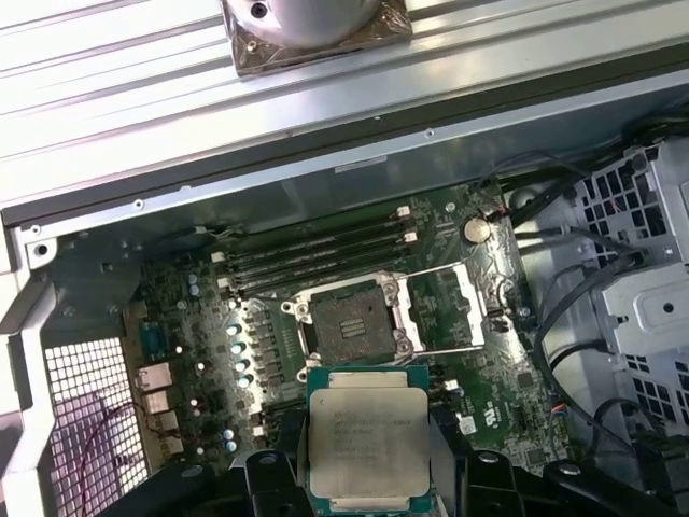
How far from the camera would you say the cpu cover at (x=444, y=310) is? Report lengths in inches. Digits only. 13.3
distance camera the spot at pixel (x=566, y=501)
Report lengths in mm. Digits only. 101
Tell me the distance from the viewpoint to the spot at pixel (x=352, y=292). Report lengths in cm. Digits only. 33.7
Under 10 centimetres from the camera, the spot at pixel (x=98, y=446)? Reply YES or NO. NO
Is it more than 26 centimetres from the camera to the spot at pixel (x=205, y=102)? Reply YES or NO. YES
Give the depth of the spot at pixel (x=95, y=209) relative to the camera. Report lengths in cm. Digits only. 19.7
